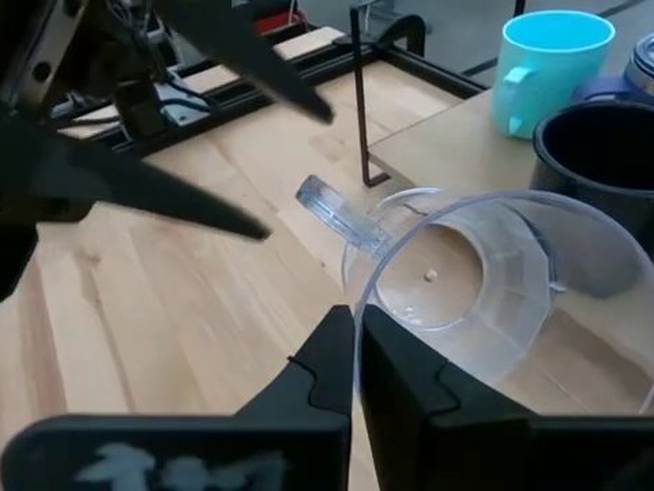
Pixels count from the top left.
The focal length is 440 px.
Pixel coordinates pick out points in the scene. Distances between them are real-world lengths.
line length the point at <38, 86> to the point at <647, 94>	341mm
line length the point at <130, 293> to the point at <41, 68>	315mm
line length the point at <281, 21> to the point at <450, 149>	2352mm
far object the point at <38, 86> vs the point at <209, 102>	the point at <209, 102>
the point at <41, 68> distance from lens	118mm
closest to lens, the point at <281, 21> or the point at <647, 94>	the point at <647, 94>
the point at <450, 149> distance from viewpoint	427mm
